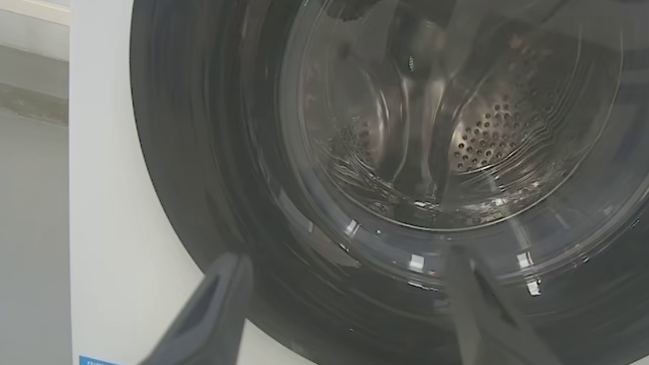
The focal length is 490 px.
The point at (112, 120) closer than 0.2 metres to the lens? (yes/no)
no
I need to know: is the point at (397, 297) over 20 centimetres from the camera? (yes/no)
yes
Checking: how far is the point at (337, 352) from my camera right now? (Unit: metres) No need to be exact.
0.41 metres
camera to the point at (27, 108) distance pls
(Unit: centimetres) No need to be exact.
125 centimetres
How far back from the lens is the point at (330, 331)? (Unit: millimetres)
407 millimetres
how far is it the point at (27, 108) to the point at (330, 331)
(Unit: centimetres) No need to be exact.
114 centimetres
